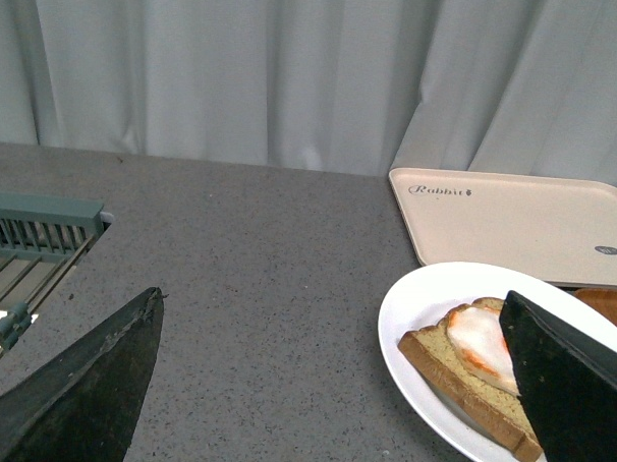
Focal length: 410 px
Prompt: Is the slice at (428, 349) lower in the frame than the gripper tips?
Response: yes

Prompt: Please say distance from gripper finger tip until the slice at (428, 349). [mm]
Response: about 257 millimeters

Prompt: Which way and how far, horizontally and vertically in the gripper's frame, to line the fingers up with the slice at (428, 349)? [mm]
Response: right 100 millimeters and down 180 millimeters

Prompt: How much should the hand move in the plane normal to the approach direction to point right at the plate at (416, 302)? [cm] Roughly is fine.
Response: right 11 centimeters and down 20 centimeters

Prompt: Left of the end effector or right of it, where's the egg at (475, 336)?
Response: right

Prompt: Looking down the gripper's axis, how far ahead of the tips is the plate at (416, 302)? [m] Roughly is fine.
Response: about 0.23 meters

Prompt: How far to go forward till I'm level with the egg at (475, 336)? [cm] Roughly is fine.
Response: about 17 centimeters

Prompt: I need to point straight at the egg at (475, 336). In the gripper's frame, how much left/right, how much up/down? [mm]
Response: right 144 millimeters and down 180 millimeters

